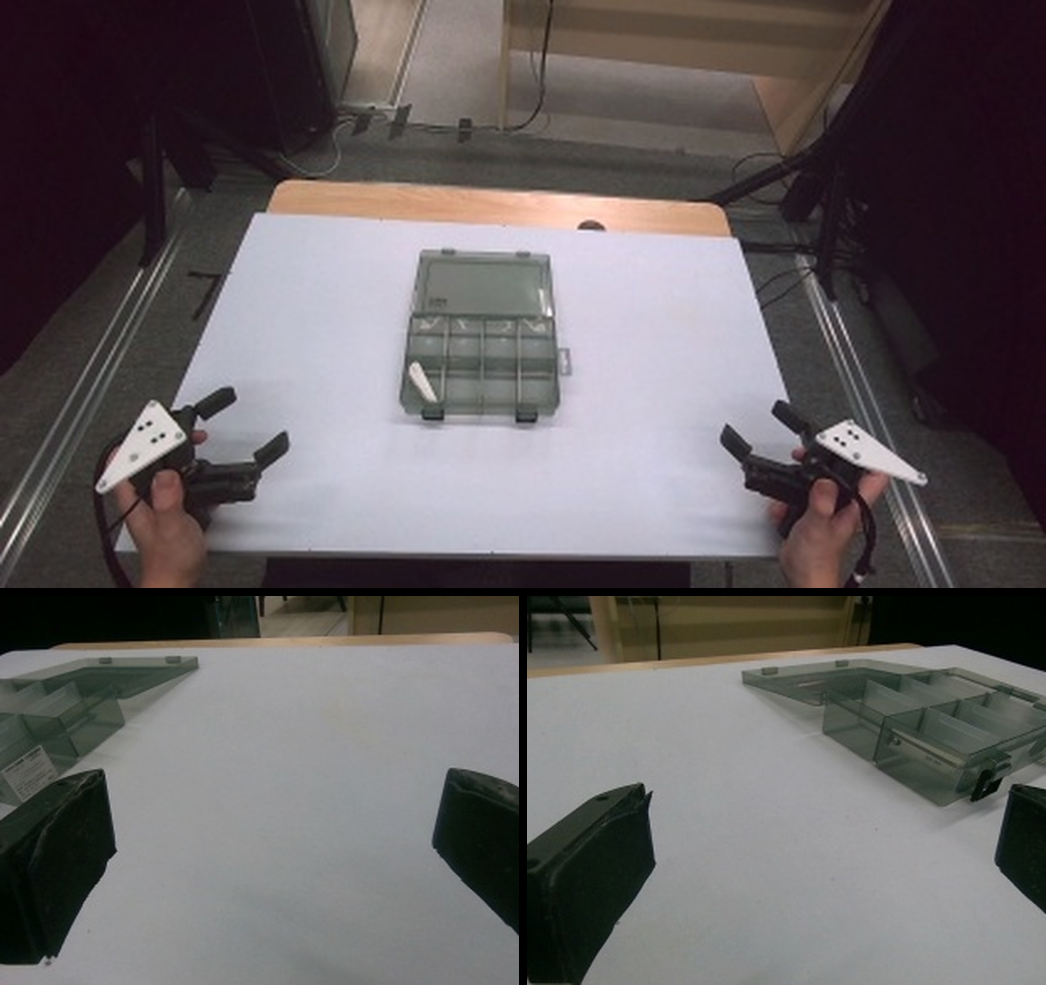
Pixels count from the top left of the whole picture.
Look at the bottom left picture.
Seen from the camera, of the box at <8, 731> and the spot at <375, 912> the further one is the box at <8, 731>.
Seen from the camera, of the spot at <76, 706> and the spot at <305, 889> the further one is the spot at <76, 706>.
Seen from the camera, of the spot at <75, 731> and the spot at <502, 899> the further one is the spot at <75, 731>.
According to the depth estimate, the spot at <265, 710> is 31.3 centimetres from the camera.
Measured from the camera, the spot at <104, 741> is 31.5 centimetres away.
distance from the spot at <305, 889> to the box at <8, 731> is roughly 27.0 centimetres
